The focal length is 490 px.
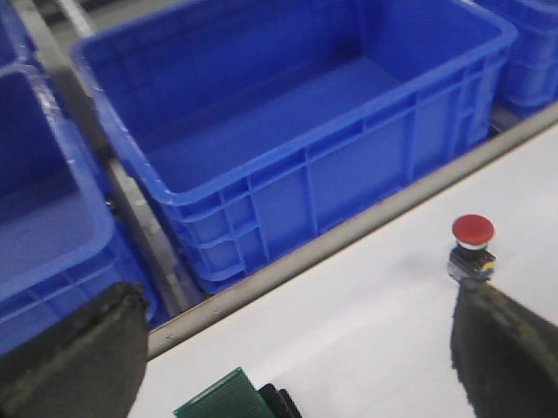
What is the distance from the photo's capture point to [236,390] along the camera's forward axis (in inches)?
15.12

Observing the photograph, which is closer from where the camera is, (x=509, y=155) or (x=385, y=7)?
(x=509, y=155)

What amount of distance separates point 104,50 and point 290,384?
448 millimetres

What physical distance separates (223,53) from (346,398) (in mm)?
483

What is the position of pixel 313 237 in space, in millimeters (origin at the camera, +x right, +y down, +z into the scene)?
(40, 32, 563)

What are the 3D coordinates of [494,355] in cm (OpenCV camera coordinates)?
(3.9, 2.7, 8.9)

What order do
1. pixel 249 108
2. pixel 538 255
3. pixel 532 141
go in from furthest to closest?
1. pixel 249 108
2. pixel 532 141
3. pixel 538 255

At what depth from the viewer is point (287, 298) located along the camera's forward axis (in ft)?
1.80

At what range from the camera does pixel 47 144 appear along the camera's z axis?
0.65 metres

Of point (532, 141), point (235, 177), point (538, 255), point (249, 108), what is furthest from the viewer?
point (249, 108)

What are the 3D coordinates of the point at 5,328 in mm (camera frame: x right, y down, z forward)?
(-224, 98, 415)

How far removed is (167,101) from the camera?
69.4cm

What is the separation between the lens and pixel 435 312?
0.50m

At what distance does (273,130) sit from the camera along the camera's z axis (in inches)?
27.52

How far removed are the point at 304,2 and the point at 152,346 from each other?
51.3 cm

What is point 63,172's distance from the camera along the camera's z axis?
687 mm

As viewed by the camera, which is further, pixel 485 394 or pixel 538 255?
pixel 538 255

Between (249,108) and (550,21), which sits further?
(249,108)

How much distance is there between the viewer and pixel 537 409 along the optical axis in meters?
0.08

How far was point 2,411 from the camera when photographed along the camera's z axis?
67 millimetres

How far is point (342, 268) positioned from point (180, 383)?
8.32 inches

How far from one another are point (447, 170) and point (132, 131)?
0.43m

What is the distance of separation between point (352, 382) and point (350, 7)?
55.6cm
